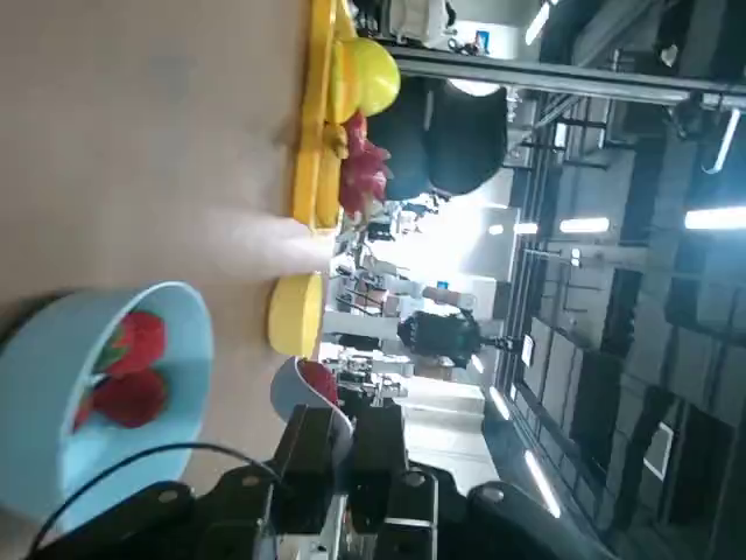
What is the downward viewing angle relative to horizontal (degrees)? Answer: 3 deg
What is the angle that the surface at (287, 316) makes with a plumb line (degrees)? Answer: 15 deg
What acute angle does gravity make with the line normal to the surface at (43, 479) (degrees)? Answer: 78 deg
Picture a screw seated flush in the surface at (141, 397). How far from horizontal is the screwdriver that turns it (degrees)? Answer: 52 deg
